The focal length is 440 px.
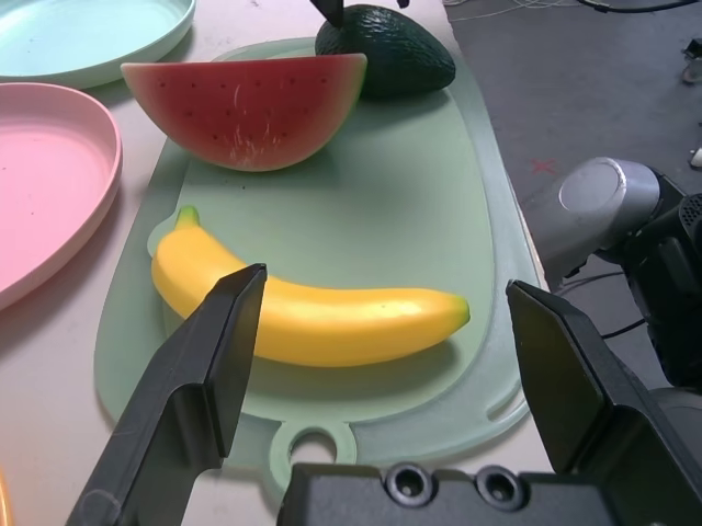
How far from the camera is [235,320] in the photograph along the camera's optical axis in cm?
9.6

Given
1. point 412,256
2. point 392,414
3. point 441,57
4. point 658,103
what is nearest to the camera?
point 392,414

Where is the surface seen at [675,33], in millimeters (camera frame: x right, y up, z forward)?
(1153, 828, 1535)

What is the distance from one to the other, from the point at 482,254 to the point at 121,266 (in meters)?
0.199

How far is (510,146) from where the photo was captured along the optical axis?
1.283m

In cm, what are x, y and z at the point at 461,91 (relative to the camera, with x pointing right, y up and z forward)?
(8.1, 12.9, 32.0)

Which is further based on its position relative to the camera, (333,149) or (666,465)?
(333,149)

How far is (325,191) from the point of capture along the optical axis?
0.881 ft

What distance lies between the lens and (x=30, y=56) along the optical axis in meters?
0.363

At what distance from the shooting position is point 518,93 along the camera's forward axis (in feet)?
4.670

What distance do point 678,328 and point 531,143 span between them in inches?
40.80

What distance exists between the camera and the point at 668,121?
1.285 metres

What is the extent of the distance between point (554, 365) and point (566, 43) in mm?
1845

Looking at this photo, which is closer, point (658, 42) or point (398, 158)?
point (398, 158)

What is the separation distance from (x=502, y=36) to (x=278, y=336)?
181.1cm

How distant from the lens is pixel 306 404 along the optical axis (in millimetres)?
192

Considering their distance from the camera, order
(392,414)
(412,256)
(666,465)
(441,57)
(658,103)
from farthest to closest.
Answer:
(658,103) → (441,57) → (412,256) → (392,414) → (666,465)

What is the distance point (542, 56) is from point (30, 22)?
1588mm

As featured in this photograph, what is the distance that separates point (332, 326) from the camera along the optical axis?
0.184 meters

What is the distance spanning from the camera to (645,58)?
1468mm

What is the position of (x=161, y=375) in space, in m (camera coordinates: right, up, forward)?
(-0.035, -0.020, 0.080)

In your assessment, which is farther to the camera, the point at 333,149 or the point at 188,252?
the point at 333,149

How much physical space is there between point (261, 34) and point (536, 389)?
0.383 m
